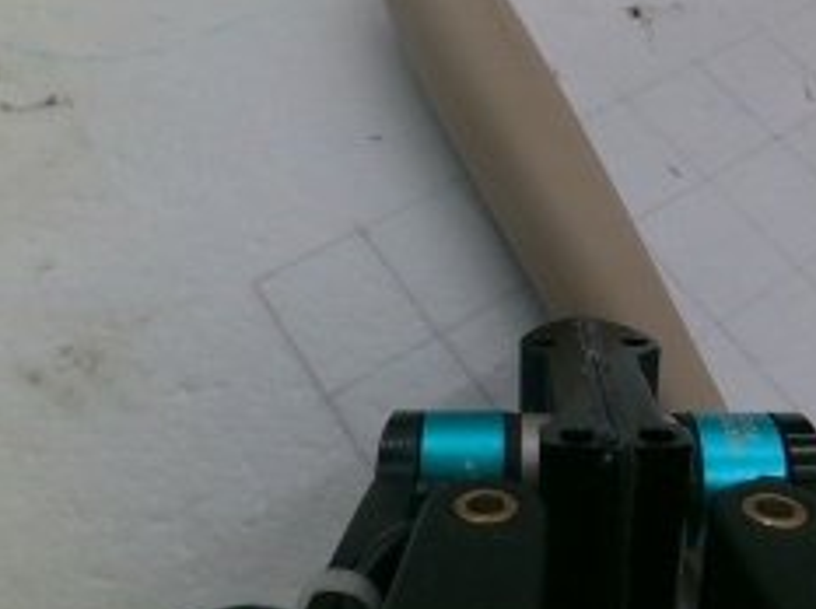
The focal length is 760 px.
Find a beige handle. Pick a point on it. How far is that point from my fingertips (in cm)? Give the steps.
Where the fingertips would meet: pixel (573, 400), depth ≈ 11.4 cm
Beige handle: pixel (495, 96), depth ≈ 11.5 cm
Forward = object depth - fingertip depth = 11.5 - 11.4 = 0.1 cm
Right of the fingertips ≈ -1.2 cm
Down from the fingertips ≈ -4.6 cm
Total distance = √(forward² + right² + down²) = √(0.1² + (-1.2)² + (-4.6)²) = 4.8 cm
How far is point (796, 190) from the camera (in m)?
0.14
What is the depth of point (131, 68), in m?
0.14
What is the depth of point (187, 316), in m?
0.12
